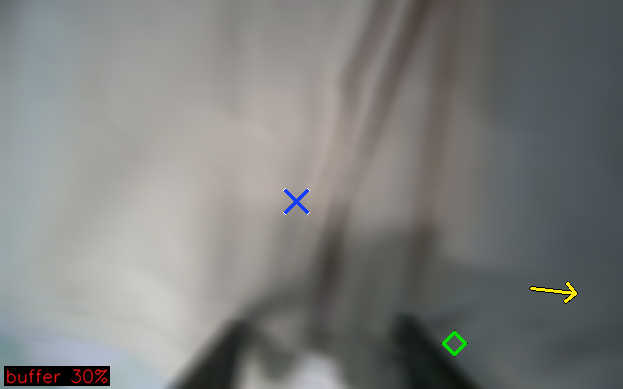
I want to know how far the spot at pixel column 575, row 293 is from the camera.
8.0 cm
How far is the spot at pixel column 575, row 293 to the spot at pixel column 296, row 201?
10.8 cm
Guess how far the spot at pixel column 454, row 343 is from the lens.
8.8 cm
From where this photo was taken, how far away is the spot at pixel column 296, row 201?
8.8 cm
